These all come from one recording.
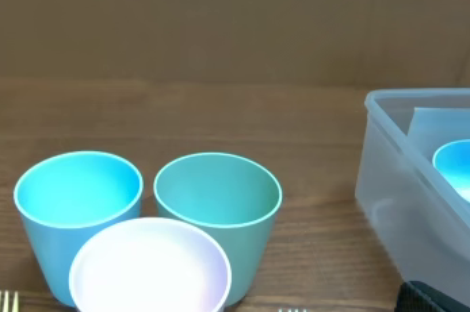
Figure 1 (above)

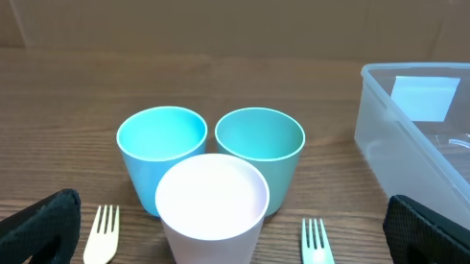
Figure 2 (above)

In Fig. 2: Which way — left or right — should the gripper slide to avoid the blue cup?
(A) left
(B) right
B

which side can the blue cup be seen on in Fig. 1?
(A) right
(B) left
B

